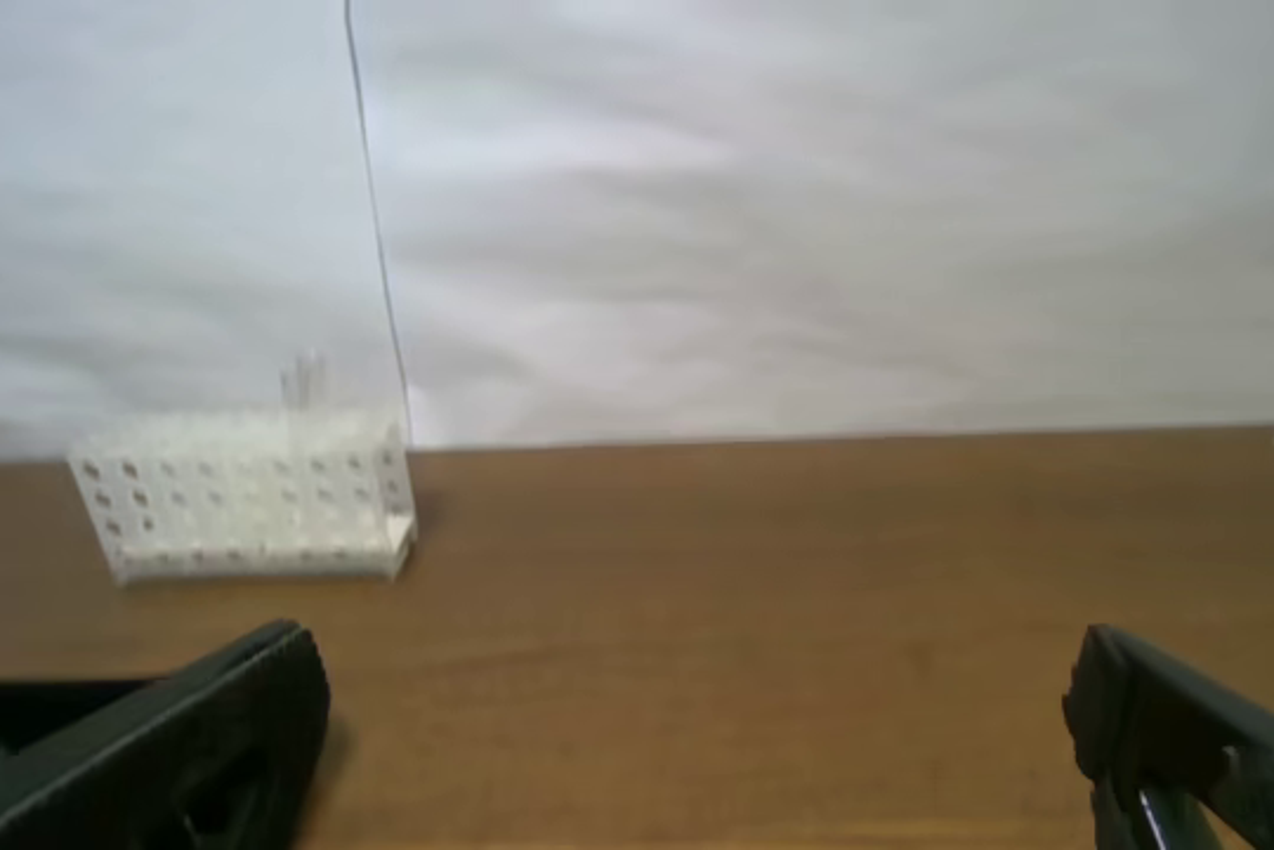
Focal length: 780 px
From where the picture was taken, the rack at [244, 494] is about 46 centimetres away.
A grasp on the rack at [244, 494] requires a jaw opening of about 10 centimetres.
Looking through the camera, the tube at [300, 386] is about 46 centimetres away.
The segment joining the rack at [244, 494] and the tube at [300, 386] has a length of 7 centimetres.
